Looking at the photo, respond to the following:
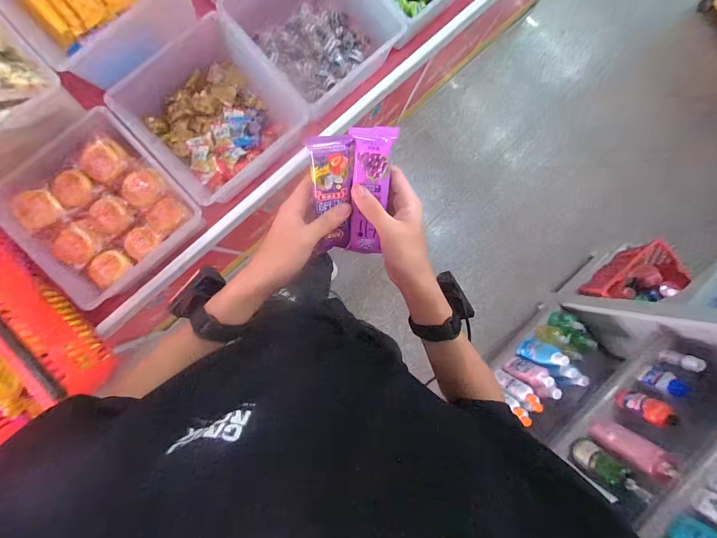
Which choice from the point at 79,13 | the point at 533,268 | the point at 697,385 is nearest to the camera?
the point at 79,13

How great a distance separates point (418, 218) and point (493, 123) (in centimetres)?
164.2

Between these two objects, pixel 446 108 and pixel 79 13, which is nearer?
pixel 79 13

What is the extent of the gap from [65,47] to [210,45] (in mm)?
270

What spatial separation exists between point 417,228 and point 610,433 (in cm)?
118.0

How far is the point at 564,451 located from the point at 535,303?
2.432 ft

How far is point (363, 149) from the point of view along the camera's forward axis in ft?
1.13

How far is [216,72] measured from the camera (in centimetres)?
76.0

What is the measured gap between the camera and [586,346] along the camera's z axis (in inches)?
56.27

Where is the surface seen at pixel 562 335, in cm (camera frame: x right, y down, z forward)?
(91.5, 29.7, 146.1)

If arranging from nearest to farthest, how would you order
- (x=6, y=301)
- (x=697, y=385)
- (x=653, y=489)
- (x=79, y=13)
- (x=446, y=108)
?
(x=6, y=301)
(x=79, y=13)
(x=653, y=489)
(x=697, y=385)
(x=446, y=108)

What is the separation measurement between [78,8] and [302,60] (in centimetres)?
44.8

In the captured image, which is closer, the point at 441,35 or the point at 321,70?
the point at 321,70

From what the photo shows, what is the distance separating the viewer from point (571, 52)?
1631 mm

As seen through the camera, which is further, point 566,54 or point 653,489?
point 566,54

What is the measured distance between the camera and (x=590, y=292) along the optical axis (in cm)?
155.9

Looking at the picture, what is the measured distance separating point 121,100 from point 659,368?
1.73 m

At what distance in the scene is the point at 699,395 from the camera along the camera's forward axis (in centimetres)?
108.1

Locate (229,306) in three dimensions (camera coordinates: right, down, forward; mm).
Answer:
(-145, 42, 367)

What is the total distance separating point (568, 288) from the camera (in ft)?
5.46

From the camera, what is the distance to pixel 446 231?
1674 millimetres

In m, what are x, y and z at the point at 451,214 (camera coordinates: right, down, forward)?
(0.475, -0.279, 1.656)

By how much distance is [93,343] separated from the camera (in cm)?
69.5
